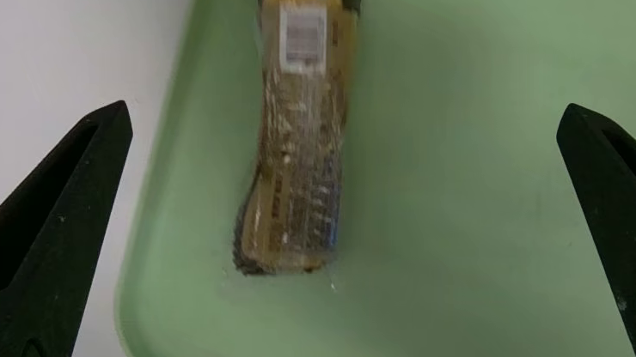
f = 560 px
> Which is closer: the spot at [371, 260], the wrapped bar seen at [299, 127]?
The wrapped bar seen at [299, 127] is in front.
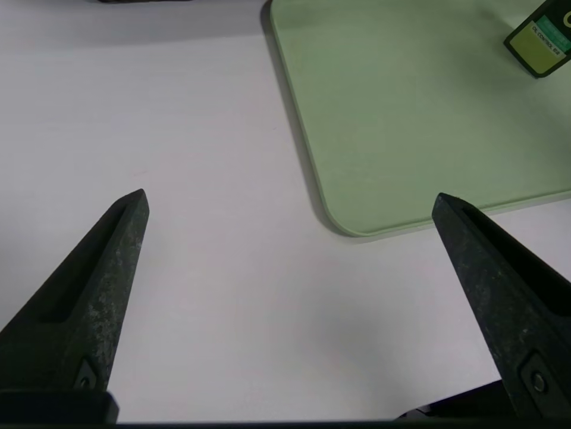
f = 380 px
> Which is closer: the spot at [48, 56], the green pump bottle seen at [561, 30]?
The spot at [48, 56] is in front.
